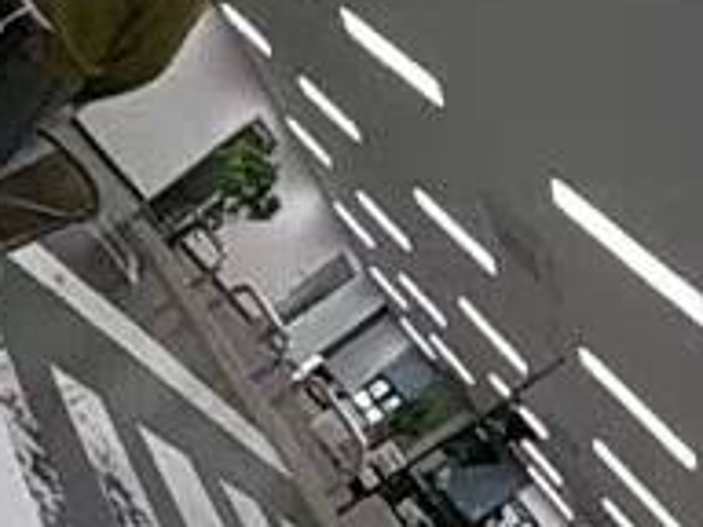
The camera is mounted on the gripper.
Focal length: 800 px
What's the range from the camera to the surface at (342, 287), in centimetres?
Roughly 736.6 cm from the viewpoint.
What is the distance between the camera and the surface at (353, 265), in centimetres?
I'd estimate 734.0 cm.
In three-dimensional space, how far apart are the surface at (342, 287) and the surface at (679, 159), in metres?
It comes to 4.016 m.
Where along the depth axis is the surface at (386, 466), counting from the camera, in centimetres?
Maybe 726.4 cm.
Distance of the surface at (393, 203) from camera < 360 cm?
No
